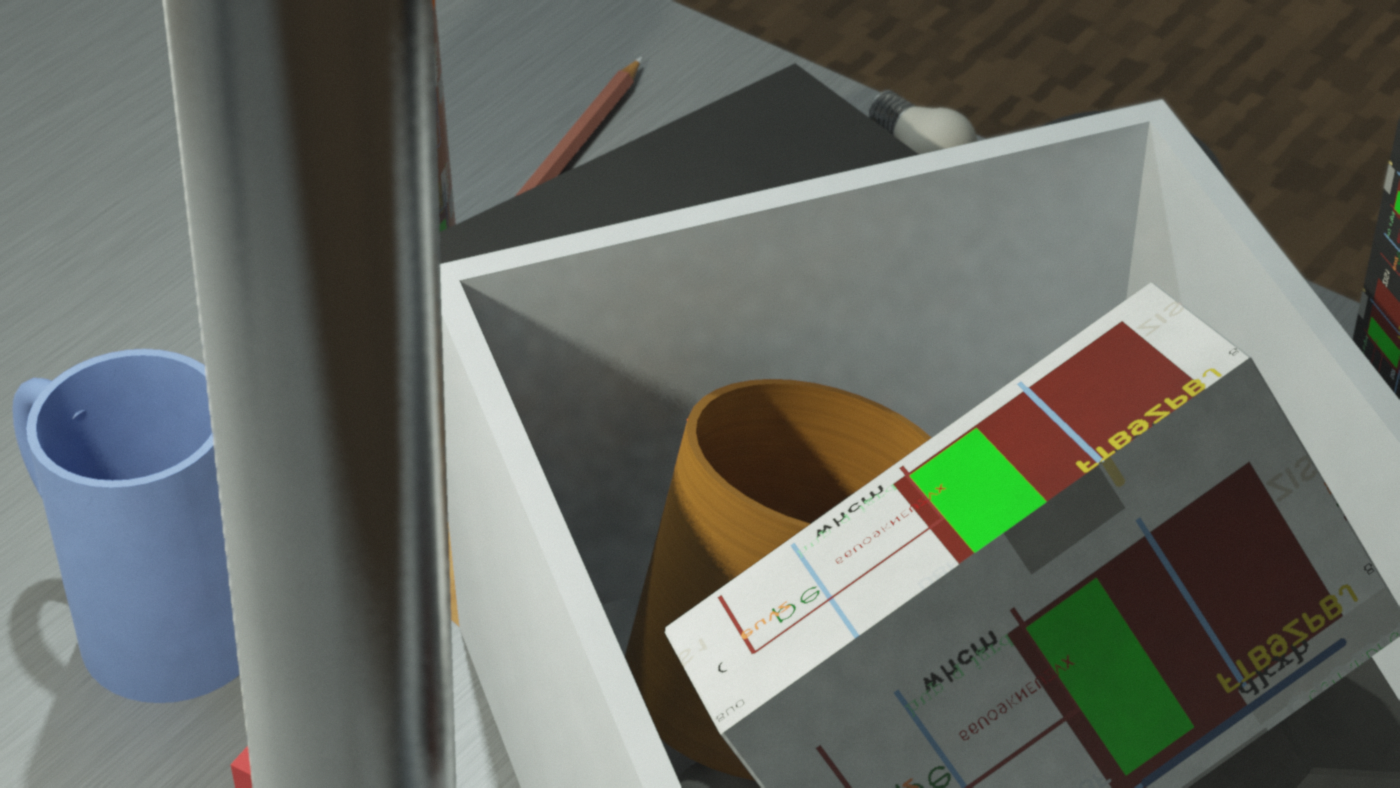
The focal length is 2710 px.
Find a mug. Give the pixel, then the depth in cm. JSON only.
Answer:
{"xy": [137, 529], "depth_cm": 89.4}

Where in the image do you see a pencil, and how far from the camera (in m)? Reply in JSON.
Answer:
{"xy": [583, 127], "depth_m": 1.178}

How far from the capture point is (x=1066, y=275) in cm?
95.0

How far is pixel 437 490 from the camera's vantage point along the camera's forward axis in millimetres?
500

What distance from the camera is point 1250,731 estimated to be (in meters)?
0.70

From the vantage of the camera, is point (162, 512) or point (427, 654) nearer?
point (427, 654)

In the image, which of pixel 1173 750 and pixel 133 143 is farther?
pixel 133 143

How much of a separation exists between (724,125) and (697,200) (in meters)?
0.05

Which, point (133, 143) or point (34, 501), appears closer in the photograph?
point (34, 501)

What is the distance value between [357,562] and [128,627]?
18.00 inches

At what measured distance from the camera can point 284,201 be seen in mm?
433

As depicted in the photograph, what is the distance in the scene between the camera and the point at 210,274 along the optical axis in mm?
453

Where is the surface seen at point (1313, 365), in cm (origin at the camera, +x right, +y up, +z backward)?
(19.0, 0.9, -84.1)

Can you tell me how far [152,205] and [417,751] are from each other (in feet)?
2.16

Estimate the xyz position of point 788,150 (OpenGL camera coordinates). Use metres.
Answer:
(0.036, 0.099, -1.103)

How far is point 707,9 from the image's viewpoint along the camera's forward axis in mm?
2728

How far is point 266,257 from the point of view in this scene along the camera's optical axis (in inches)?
17.38

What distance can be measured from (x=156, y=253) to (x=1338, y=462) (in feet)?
1.71

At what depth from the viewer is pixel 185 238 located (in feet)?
3.74
